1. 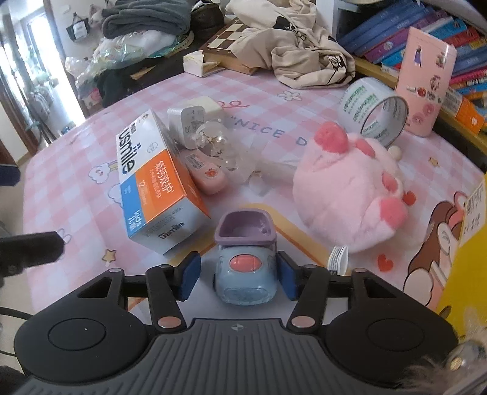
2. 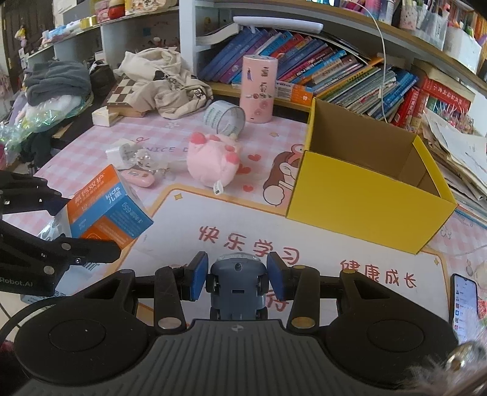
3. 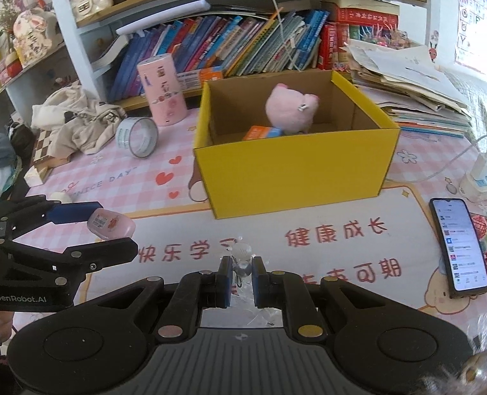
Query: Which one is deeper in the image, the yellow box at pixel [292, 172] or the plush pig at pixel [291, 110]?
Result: The plush pig, it's more distant.
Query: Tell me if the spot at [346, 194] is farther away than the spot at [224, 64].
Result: No
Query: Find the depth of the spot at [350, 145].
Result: 9.6 inches from the camera.
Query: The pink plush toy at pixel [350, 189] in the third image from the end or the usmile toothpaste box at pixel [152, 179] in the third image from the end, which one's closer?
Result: The pink plush toy, I think.
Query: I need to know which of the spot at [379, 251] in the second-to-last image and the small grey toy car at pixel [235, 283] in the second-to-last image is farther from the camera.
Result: The spot at [379, 251] in the second-to-last image, by depth.
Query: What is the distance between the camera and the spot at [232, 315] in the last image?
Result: Close to 8.5 inches.
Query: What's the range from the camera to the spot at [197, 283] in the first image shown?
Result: It's 6.3 inches away.
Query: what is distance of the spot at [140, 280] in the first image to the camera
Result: Roughly 3.4 inches from the viewpoint.
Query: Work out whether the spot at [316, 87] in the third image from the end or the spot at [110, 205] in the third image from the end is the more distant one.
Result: Farther: the spot at [316, 87] in the third image from the end
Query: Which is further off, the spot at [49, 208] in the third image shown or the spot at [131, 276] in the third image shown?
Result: The spot at [131, 276] in the third image shown, it's more distant.
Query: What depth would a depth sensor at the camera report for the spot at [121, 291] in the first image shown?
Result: About 2.8 inches.
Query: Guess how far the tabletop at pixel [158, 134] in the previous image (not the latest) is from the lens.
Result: I'd say 19.2 inches.
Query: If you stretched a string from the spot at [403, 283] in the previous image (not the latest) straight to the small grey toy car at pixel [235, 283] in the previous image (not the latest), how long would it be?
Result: About 11.0 inches, straight-line.
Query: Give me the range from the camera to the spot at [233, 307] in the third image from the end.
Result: Maybe 5.8 inches.
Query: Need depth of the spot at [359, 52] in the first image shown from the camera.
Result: Somewhere near 14.4 inches.
